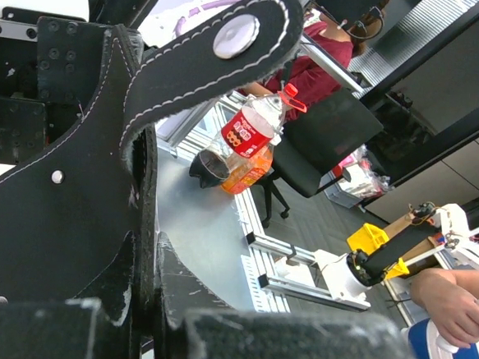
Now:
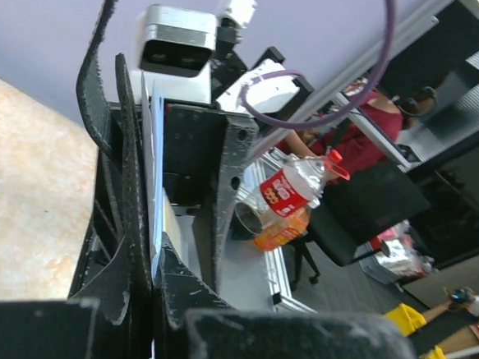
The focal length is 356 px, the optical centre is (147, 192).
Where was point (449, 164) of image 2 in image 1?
[397, 86]
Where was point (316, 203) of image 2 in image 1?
[278, 139]
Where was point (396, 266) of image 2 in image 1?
[357, 189]
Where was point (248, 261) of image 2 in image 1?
[219, 207]
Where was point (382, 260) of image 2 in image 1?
[344, 186]
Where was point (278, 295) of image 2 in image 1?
[252, 234]
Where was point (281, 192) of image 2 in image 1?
[242, 134]
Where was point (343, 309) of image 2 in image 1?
[313, 237]
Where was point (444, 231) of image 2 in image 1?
[397, 150]
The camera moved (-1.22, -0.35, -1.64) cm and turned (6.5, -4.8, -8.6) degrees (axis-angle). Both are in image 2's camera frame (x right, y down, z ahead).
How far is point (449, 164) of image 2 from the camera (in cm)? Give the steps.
Same point in image 1: (397, 86)
Lens distortion: small
Without the rotation = (397, 86) rotated by (-6.5, 4.8, 8.6) degrees = (449, 165)
Parallax in y = 165 - 164 = 1 px, too small to triangulate
Estimated depth ≈ 392.5 cm
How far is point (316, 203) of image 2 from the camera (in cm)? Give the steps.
Same point in image 1: (278, 139)
Lens distortion: small
Without the rotation = (278, 139) rotated by (-6.5, 4.8, 8.6) degrees = (315, 201)
Parallax in y = 201 - 203 = -2 px, too small to triangulate
Estimated depth ≈ 90.7 cm
